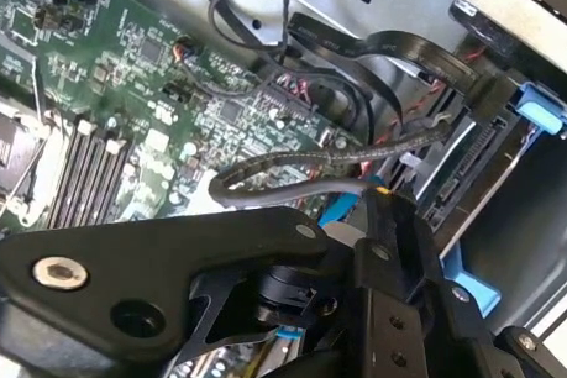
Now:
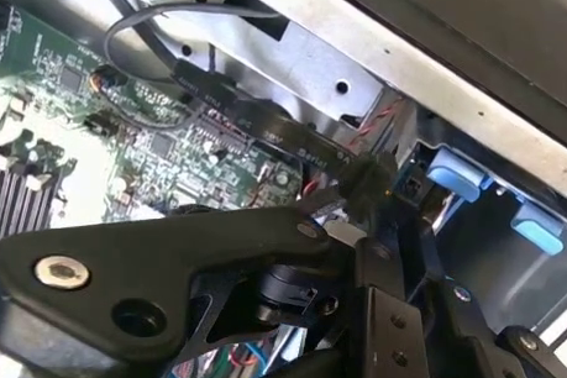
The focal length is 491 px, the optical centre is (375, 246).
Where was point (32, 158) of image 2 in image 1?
[110, 125]
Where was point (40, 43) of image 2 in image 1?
[125, 17]
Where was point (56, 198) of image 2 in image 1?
[128, 163]
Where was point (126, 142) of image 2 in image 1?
[197, 110]
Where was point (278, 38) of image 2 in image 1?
[367, 1]
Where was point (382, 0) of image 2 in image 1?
out of view
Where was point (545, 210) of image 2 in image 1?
out of view
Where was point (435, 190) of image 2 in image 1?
[517, 126]
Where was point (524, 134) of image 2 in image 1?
out of view
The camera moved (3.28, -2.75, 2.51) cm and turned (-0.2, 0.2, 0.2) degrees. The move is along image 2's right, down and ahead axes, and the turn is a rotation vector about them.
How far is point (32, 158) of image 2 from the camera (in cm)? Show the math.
Match in image 1: (110, 125)
Lens distortion: small
Without the rotation = (110, 125) rotated by (0.2, -0.2, -0.2) degrees = (107, 124)
Parallax in x = 107 - 32 = 75 px
Pixels from centre = 107 - 375 = -268 px
Depth = (focal length * move right - pixels from centre * move ahead) / parallax = (491 * 3.28 - (-268) * 2.51) / 75 = (1610.48 - (-672.68)) / 75 = 2283.16 / 75 = 30.4 cm
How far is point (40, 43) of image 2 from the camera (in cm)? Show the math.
Match in image 1: (125, 17)
Lens distortion: small
Without the rotation = (125, 17) rotated by (0.2, -0.2, -0.2) degrees = (122, 15)
Parallax in x = 122 - 40 = 82 px
Pixels from centre = 122 - 375 = -253 px
Depth = (focal length * move right - pixels from centre * move ahead) / parallax = (491 * 3.28 - (-253) * 2.51) / 82 = (1610.48 - (-635.03)) / 82 = 2245.51 / 82 = 27.4 cm
